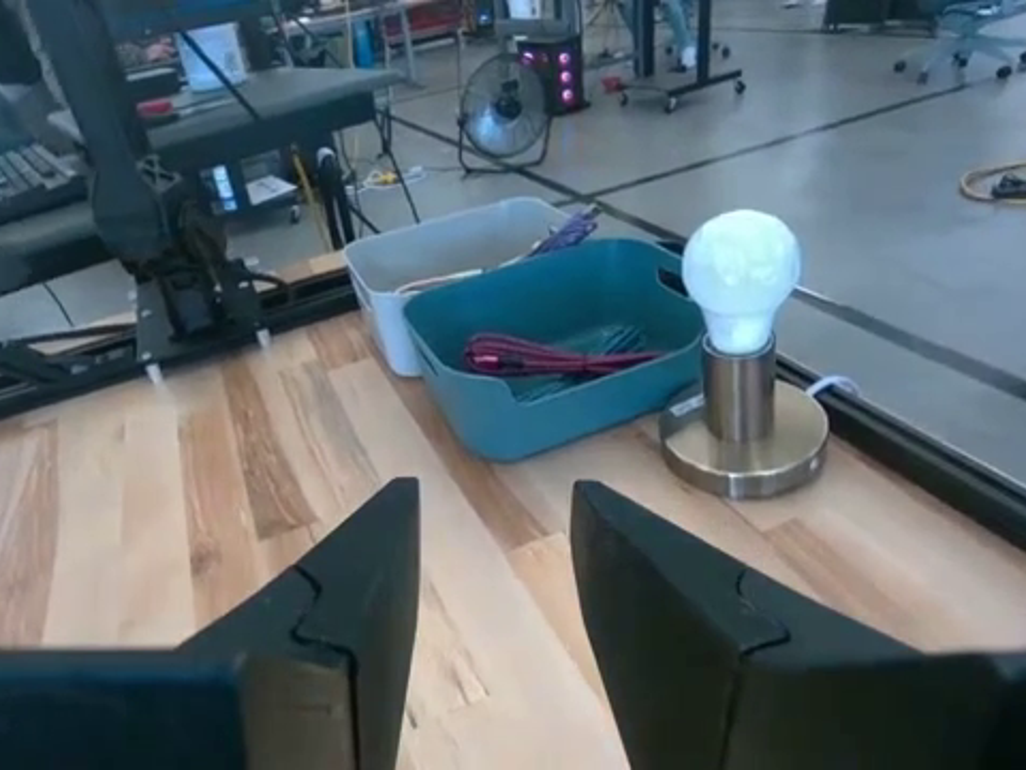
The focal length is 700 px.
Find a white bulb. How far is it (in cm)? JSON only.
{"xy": [740, 264], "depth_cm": 35.3}
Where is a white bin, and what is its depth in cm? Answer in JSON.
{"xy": [475, 238], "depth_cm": 66.4}
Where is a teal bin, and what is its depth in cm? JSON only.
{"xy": [584, 289], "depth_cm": 56.2}
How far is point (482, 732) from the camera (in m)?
0.310
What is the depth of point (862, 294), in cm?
227.9
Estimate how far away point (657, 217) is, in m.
3.058
